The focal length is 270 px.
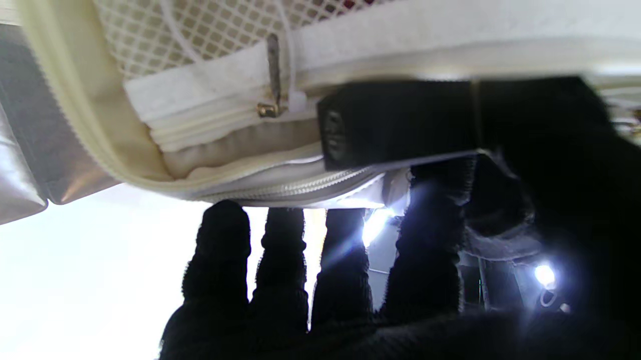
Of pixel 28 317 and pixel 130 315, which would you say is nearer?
pixel 28 317

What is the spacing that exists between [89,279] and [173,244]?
5.31 inches

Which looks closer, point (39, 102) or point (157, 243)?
point (39, 102)

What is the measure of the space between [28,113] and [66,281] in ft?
0.72

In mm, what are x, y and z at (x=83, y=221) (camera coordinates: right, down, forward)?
(-330, 59, 377)

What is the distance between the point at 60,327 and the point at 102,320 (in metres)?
0.05

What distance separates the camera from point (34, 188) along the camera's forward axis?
0.33m

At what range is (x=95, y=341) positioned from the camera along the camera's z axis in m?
0.39

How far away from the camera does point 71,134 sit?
14.54 inches

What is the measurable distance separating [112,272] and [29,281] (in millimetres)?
95

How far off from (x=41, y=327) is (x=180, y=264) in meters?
0.20

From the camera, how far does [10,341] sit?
305 mm

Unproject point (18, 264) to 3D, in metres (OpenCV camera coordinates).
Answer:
(-0.356, 0.100, 0.315)

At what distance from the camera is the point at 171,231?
0.50m

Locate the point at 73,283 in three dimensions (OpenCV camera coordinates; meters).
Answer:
(-0.335, 0.142, 0.365)

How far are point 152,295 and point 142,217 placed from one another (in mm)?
138

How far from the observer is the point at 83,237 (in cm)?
37.6

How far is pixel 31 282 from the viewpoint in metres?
0.33

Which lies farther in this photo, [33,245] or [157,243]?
[157,243]

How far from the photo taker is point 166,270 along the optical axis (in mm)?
490

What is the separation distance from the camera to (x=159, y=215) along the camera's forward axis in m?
0.48
